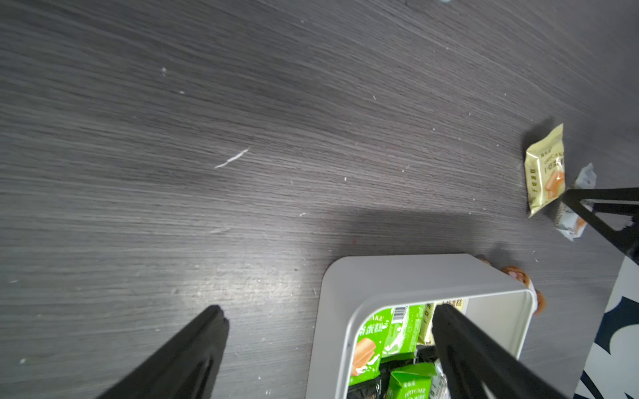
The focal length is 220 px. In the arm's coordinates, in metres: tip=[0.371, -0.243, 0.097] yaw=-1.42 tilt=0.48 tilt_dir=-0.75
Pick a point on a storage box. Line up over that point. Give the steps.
Storage box: pixel (397, 276)
Spot straight below the gripper: (281, 247)
Gap right in the image ≈ 0.080 m
Gap up in the image ≈ -0.021 m
Image right, in the arm's axes = (cos(yaw), sin(yaw)) = (cos(-1.42), sin(-1.42)) = (0.150, -0.989)
Image up, in the arm's axes = (-sin(yaw), cos(yaw)) = (0.989, 0.150)
Move = gap right × image right + gap up × image up = 0.080 × (0.150, -0.989) + (-0.021) × (0.989, 0.150) = (-0.009, -0.082) m
New position = tip + move = (0.371, -0.243) + (-0.009, -0.082) = (0.362, -0.325) m
Length of the move = √((-0.009)² + (-0.082)²) = 0.082 m
Already lined up (within 0.02 m)? 0.082 ≥ 0.02, so no
